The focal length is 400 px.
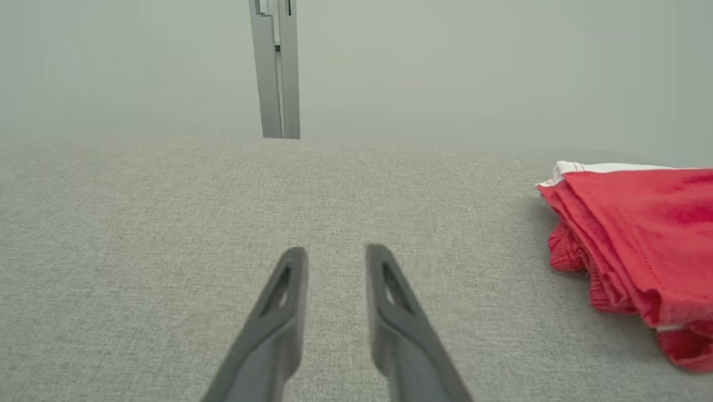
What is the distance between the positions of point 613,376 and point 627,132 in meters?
0.71

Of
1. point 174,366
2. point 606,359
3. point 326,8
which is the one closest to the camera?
point 174,366

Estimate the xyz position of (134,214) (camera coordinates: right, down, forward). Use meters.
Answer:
(-0.178, 0.011, 0.307)

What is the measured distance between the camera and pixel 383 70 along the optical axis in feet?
2.42

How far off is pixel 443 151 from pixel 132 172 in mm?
330

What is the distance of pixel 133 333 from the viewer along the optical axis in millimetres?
213

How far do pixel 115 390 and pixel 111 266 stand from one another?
9.8cm

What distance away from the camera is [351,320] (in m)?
0.23

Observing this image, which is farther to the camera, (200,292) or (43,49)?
(43,49)

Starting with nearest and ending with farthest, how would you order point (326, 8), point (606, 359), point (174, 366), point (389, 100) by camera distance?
point (174, 366), point (606, 359), point (326, 8), point (389, 100)

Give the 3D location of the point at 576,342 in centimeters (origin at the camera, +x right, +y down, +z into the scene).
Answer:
(12.5, 8.0, 23.3)

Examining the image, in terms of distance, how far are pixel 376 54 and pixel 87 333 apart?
0.64 m

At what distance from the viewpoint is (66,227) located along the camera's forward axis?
0.948 ft

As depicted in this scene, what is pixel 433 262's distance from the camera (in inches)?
11.01

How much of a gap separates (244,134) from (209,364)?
65.6cm

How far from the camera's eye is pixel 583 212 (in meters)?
0.27

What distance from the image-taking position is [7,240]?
0.27m

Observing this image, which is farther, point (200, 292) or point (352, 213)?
point (352, 213)

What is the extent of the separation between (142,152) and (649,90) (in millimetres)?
822

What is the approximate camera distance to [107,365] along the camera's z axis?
196 mm

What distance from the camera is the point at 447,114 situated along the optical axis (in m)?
0.77

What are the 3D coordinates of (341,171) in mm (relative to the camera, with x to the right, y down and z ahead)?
(-16, -28, 393)

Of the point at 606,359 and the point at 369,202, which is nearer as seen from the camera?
the point at 606,359
